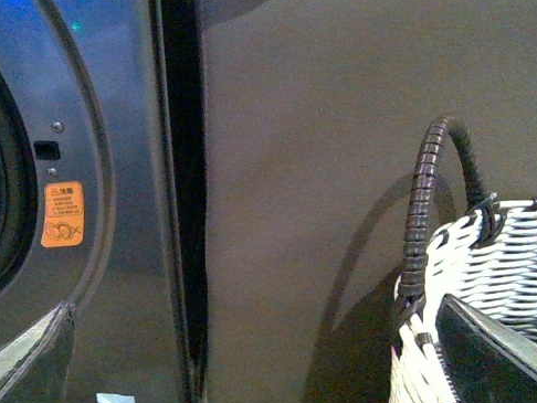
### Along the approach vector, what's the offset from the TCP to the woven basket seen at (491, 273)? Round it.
approximately 0.20 m

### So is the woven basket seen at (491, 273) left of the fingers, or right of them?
right

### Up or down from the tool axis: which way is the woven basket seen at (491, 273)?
down

